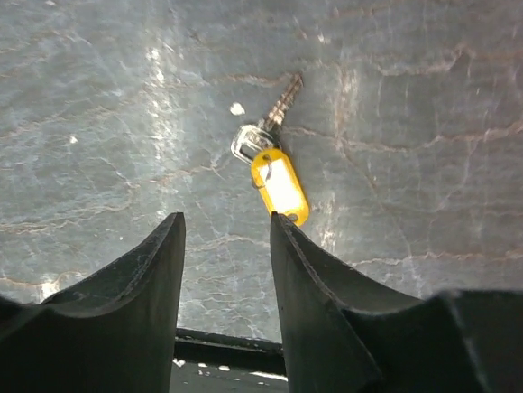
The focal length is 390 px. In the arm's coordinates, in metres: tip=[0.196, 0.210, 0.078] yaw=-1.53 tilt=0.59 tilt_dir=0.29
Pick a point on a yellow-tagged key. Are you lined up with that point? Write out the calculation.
Yellow-tagged key: at (279, 183)
Where the gripper would land: (249, 171)
Gap right in the picture ≈ 0.017 m
Gap up in the picture ≈ -0.007 m
Picture right, in the arm's axes = (cos(yaw), sin(yaw)) = (cos(-1.53), sin(-1.53)) = (0.041, -0.999)
Picture up, in the arm's axes = (-sin(yaw), cos(yaw)) = (0.999, 0.041)
Move = gap right · picture right + gap up · picture up = 0.017 · (0.041, -0.999) + (-0.007) · (0.999, 0.041) = (-0.006, -0.017) m
New position = tip + move = (0.196, 0.210) + (-0.006, -0.017) = (0.190, 0.193) m
Distance to move = √((-0.006)² + (-0.017)²) = 0.018 m
Lined up (within 0.02 m)? 0.018 < 0.02, so yes
